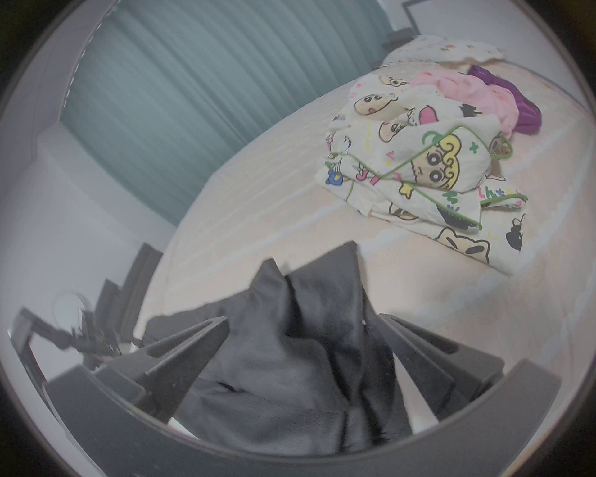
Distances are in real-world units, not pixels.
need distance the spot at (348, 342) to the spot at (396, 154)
15.9cm or so.

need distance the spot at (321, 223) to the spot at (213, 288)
21.7cm or so.

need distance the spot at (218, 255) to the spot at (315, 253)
22.9cm or so.

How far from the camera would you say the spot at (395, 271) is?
That's 12.1cm.

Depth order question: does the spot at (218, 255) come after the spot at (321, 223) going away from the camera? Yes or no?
Yes.

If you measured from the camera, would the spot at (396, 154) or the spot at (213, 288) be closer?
Looks like the spot at (396, 154).

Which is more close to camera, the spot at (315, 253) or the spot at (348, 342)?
Should be the spot at (348, 342).

